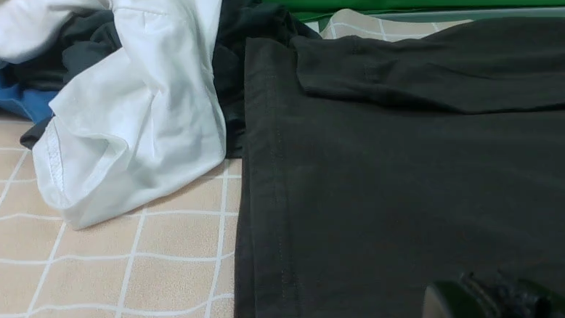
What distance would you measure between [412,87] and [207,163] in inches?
6.57

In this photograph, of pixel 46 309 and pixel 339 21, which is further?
pixel 339 21

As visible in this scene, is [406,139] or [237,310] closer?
[237,310]

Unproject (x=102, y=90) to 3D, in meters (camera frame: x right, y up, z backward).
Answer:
(-0.120, 0.046, -0.429)

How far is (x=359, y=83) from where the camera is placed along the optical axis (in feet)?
1.57

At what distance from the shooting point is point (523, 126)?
1.443 ft

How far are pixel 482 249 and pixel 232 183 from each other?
0.15 metres

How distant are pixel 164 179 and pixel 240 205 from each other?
0.06 metres

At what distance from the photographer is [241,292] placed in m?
0.33

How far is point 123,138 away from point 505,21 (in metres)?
0.34

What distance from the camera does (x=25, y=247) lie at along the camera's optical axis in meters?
0.37

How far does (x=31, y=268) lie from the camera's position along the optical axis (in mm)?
355

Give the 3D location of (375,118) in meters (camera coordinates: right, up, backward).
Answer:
(0.063, 0.027, -0.455)

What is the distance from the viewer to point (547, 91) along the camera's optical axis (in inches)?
18.86

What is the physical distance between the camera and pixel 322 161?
1.340 ft

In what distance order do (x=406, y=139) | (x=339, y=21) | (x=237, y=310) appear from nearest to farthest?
1. (x=237, y=310)
2. (x=406, y=139)
3. (x=339, y=21)

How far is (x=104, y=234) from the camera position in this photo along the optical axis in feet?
1.23

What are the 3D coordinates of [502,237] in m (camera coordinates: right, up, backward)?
(0.112, -0.040, -0.348)

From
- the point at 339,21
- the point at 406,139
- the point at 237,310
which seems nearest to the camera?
the point at 237,310

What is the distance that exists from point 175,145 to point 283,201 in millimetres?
86

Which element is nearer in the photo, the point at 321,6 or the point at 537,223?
the point at 537,223

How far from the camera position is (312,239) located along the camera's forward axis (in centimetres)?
35.0

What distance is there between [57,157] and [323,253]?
192 millimetres
